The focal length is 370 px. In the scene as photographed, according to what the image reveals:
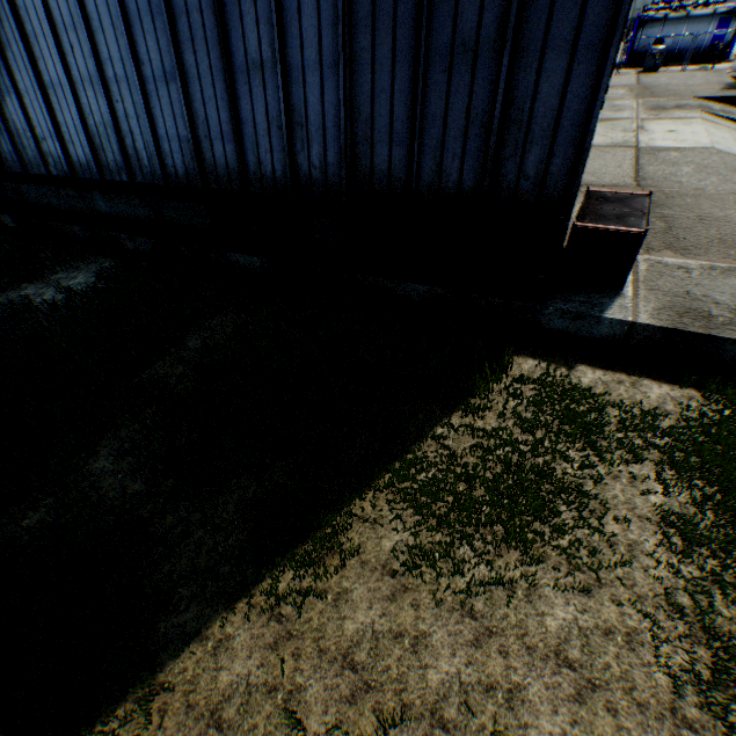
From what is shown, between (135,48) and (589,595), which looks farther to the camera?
(135,48)

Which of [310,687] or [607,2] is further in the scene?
[607,2]

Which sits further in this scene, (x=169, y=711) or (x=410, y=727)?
(x=169, y=711)

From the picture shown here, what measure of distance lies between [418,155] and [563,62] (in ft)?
8.22

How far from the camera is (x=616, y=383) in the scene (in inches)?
254

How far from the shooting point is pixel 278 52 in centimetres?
717

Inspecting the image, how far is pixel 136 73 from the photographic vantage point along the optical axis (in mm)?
8903

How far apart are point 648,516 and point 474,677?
2989 millimetres

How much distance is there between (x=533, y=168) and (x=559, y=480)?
5044 millimetres

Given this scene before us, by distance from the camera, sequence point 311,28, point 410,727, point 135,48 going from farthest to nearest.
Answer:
point 135,48 → point 311,28 → point 410,727

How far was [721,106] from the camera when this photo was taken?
17.7 m

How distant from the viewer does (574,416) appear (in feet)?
19.3

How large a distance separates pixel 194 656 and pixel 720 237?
40.7 feet

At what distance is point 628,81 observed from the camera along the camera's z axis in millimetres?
22816

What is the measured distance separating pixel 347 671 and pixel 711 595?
13.2 ft

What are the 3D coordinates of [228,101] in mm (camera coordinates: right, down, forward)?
(-3045, -5841, 8120)

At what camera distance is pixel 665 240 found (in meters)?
8.47

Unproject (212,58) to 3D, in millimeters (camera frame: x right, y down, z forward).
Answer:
(-3336, -6650, 7963)

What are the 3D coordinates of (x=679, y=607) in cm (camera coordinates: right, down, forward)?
(335, 258, 399)

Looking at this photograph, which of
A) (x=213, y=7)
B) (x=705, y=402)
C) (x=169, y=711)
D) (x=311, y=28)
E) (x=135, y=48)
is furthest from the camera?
(x=135, y=48)

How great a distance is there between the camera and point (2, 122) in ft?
40.1

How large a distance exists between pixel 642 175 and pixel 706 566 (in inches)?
466

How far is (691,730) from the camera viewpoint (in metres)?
3.39
